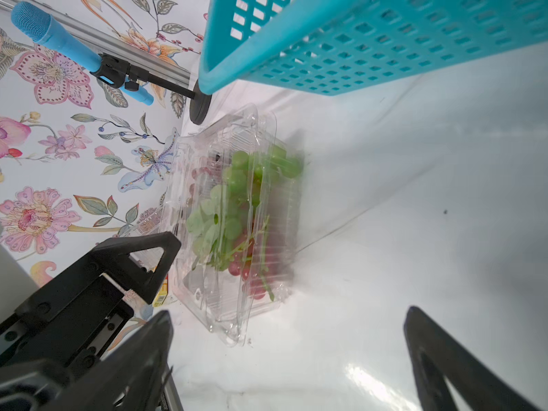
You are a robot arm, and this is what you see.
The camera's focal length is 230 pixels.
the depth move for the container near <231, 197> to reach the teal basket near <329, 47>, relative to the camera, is closer
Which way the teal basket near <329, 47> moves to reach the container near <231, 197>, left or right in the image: left.
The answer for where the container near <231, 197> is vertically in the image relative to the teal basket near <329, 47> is down.
